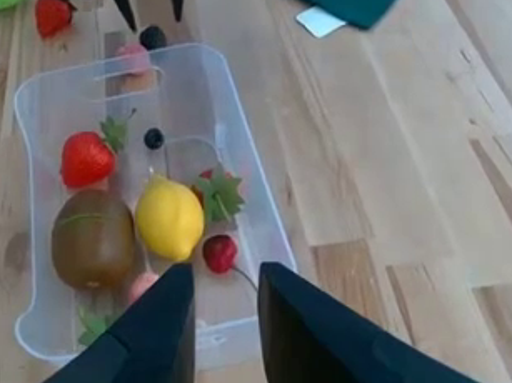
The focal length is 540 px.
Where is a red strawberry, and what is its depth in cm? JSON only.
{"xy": [55, 9], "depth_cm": 50.6}
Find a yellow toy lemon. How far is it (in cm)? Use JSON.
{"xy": [169, 215], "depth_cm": 32.8}
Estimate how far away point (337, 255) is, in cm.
35.8
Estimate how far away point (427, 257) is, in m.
0.352
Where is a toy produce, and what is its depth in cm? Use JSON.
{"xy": [92, 235], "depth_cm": 32.7}
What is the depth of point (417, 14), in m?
0.491
